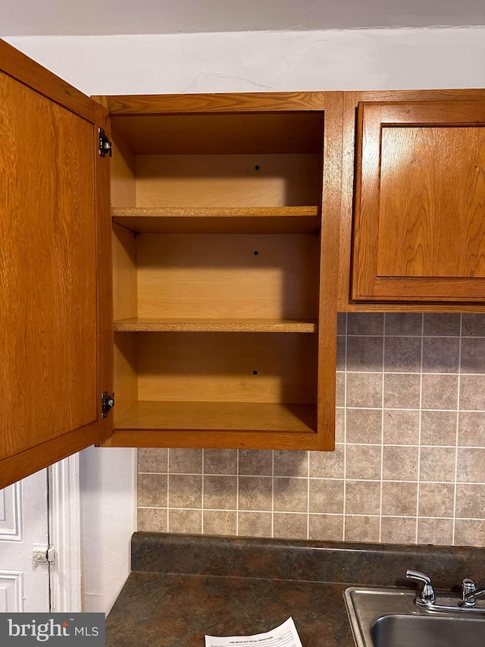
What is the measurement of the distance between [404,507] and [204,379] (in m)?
0.75

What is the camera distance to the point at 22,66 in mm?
750

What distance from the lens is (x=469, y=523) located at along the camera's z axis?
4.38ft

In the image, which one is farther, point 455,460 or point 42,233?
point 455,460

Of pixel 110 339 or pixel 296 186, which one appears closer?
pixel 110 339

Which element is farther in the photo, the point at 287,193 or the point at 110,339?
the point at 287,193

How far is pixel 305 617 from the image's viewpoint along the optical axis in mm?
1167

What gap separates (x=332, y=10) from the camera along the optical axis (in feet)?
3.93

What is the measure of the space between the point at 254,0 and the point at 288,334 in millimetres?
931

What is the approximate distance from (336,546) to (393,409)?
1.53 feet

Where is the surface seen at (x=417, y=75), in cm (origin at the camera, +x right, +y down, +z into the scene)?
(52, -74, 128)

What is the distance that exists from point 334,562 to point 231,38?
165 cm

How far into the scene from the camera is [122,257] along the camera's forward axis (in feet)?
3.90

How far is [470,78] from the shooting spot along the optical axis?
4.14 feet

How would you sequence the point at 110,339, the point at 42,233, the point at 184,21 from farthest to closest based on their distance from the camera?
the point at 184,21 > the point at 110,339 > the point at 42,233

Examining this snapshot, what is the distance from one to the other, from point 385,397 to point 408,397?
70 millimetres

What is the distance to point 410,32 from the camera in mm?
1271

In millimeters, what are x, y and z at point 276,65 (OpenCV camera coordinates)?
(105, -785, 1298)

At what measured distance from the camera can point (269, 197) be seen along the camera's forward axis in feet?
4.27

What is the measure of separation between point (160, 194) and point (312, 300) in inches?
22.7

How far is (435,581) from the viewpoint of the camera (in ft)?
4.30

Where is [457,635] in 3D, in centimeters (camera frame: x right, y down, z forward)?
(61, 88, 121)

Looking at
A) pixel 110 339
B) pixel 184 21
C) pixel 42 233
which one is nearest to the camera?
pixel 42 233
